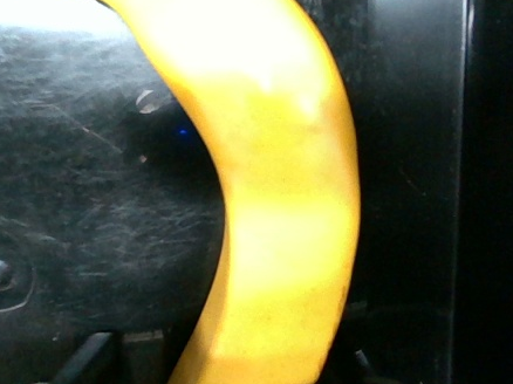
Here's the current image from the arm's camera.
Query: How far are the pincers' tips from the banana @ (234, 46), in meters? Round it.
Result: 0.11 meters from the fingertips.
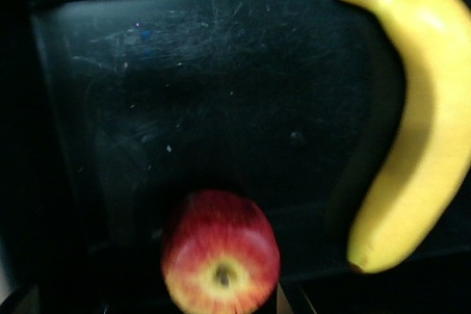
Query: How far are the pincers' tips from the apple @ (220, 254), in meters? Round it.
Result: 0.06 meters from the fingertips.
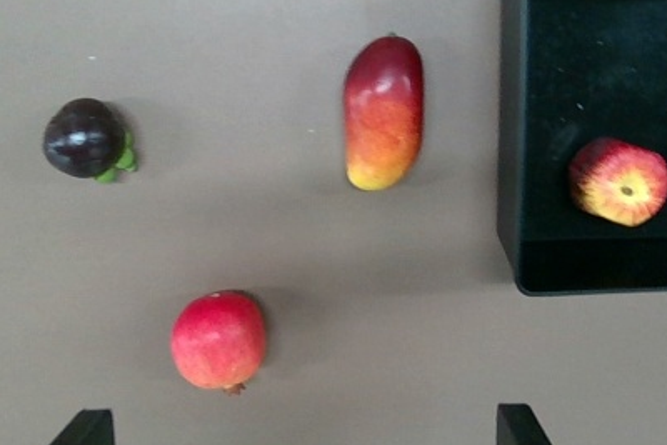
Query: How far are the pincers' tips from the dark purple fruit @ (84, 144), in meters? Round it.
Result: 0.39 meters from the fingertips.
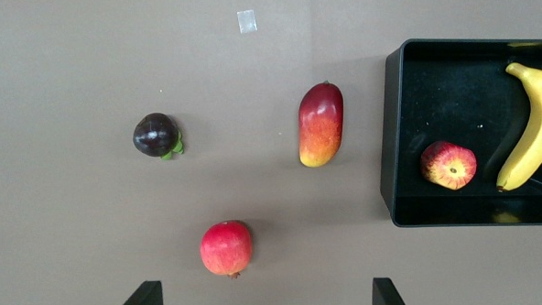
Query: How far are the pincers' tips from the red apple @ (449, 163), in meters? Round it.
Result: 0.40 meters from the fingertips.
